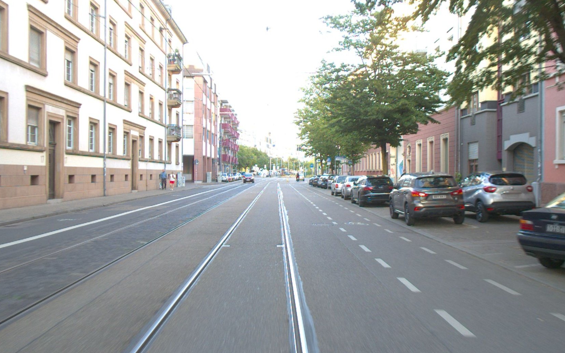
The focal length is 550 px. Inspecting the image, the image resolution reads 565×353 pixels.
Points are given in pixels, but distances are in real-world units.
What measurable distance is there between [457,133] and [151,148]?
82.8 ft

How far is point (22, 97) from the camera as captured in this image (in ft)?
73.2

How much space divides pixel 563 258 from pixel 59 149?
23379 mm

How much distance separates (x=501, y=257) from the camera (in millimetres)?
10561

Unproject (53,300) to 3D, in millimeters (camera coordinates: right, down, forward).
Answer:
(-2784, 1430, 6721)

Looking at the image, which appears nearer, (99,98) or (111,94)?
(99,98)

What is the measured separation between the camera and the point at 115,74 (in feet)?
115

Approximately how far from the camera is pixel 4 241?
12370mm

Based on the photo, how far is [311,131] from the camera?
179 feet

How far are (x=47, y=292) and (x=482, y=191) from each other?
553 inches

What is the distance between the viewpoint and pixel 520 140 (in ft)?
80.1

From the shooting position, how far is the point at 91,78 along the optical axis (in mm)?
31181

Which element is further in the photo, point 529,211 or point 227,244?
point 227,244

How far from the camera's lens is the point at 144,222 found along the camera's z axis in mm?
17020

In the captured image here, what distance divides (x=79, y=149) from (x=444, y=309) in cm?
2570

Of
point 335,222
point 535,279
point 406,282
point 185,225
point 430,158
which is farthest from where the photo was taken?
point 430,158

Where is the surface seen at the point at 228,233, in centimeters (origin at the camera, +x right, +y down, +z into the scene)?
(-141, 142, 1449)

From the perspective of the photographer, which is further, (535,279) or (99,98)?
(99,98)

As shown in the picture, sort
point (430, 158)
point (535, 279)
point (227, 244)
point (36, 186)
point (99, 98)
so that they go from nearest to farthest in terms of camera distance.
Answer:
1. point (535, 279)
2. point (227, 244)
3. point (36, 186)
4. point (99, 98)
5. point (430, 158)

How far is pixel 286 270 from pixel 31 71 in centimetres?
1877

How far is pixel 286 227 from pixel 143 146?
97.4 ft

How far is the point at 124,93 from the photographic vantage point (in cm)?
3711

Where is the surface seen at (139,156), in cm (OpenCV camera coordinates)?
(-1072, -138, 4121)
